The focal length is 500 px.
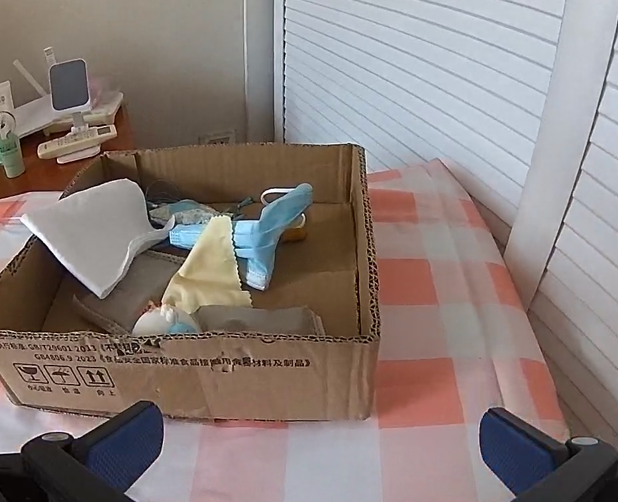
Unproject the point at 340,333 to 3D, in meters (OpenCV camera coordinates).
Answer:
(0.021, 0.055, 0.325)

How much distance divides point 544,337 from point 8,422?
1.458 feet

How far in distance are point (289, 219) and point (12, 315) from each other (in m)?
0.21

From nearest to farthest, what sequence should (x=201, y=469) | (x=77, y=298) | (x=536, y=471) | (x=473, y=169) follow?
(x=536, y=471)
(x=201, y=469)
(x=77, y=298)
(x=473, y=169)

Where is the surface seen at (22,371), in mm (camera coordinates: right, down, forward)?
(-178, 71, 261)

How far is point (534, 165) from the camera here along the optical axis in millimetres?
375

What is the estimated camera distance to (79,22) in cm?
81.9

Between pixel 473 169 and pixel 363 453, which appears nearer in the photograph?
pixel 363 453

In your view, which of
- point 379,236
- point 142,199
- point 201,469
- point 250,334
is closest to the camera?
point 250,334

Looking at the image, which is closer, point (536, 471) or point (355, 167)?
point (536, 471)

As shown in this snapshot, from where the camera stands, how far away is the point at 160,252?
14.67 inches

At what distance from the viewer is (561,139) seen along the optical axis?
34.1cm

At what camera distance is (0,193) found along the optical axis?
0.64 metres

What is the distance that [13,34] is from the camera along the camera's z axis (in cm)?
76.6

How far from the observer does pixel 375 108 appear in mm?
681

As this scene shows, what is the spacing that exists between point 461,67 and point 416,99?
0.332 feet

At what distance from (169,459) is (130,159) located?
0.939ft

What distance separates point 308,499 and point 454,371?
0.436ft

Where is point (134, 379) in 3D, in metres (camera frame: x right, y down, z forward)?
(-0.100, 0.071, 0.261)

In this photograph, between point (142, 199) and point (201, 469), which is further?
point (142, 199)

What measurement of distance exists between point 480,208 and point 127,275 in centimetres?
37.0

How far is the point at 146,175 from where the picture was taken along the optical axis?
452mm

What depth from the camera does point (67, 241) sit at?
32.9cm
